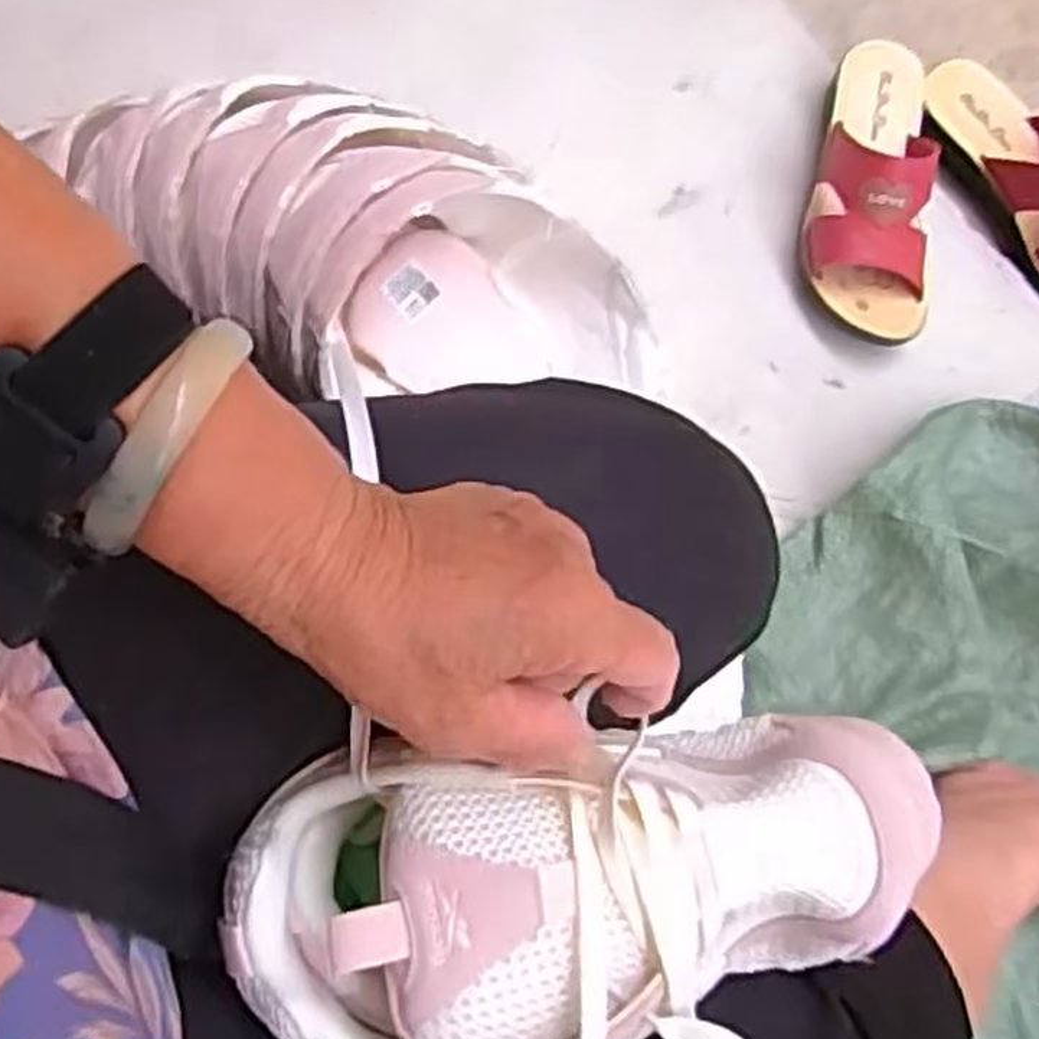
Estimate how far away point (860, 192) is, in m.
0.74
